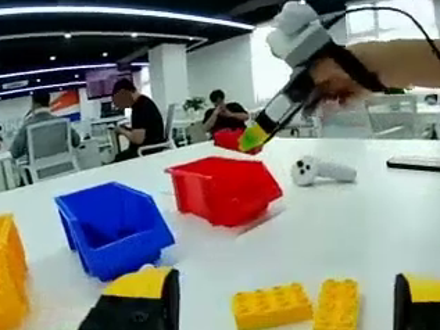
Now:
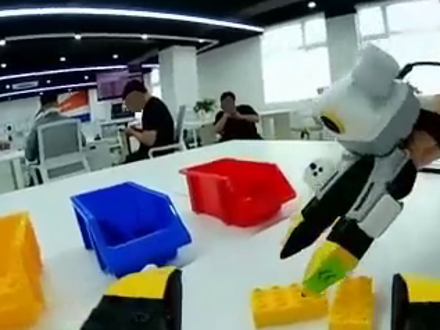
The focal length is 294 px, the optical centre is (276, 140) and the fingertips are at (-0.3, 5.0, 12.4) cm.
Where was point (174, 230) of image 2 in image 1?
[157, 231]
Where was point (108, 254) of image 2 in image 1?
[91, 256]
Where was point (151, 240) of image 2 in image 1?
[134, 241]
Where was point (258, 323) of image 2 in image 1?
[241, 328]
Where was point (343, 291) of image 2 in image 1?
[328, 295]
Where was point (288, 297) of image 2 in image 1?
[270, 300]
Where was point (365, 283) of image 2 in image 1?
[351, 287]
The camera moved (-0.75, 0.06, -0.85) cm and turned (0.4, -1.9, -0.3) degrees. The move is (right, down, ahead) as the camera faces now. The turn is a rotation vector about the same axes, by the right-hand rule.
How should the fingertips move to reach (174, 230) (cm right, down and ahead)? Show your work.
In image 1: (157, 231)
Lens distortion: too large to triangulate
Depth by eye ≈ 32.4 cm
Right of the camera ≈ -12.3 cm
Down from the camera ≈ 10.8 cm
Offset = (right, down, depth) - fingertips = (-12.3, 10.8, 32.4) - (-0.3, 5.0, 12.4) = (-12.0, 5.8, 20.0) cm
Between the fingers? no
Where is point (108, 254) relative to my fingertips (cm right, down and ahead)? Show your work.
In image 1: (91, 256)
Lens distortion: too large to triangulate
Depth by eye ≈ 25.8 cm
Right of the camera ≈ -17.8 cm
Down from the camera ≈ 12.1 cm
Offset = (right, down, depth) - fingertips = (-17.8, 12.1, 25.8) - (-0.3, 5.0, 12.4) = (-17.5, 7.1, 13.4) cm
Between the fingers? no
